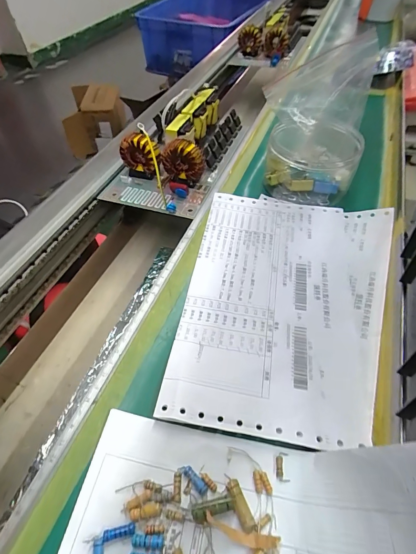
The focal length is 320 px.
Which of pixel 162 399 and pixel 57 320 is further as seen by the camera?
pixel 57 320

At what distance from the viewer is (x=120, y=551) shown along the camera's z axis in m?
0.171

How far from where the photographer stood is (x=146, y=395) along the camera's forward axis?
222 millimetres

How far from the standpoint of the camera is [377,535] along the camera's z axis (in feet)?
0.498

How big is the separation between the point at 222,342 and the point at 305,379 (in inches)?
2.58

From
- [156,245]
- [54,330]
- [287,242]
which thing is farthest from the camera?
[156,245]

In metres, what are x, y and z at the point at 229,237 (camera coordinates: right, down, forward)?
(0.021, -0.039, 0.315)

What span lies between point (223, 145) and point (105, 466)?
0.390 meters

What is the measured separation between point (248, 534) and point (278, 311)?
5.88 inches

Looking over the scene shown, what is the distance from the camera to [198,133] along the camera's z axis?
17.77 inches

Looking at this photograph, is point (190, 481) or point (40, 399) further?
point (40, 399)

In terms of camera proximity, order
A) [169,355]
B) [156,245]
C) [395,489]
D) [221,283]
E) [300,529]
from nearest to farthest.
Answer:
[395,489] < [300,529] < [169,355] < [221,283] < [156,245]

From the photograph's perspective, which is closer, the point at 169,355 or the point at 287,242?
the point at 169,355

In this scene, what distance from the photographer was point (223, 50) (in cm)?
71.2

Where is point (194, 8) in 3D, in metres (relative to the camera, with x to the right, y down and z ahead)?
(-0.051, -1.044, 1.232)

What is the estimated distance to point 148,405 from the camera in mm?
218

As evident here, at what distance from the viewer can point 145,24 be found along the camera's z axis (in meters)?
1.196

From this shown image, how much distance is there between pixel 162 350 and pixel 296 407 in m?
0.104

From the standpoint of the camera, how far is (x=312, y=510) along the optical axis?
0.578 ft

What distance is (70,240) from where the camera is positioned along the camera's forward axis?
36.2 centimetres

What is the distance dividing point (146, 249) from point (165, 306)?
0.761 ft

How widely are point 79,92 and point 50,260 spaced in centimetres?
206.5

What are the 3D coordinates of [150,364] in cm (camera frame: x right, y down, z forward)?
(-4.2, 6.5, 23.6)
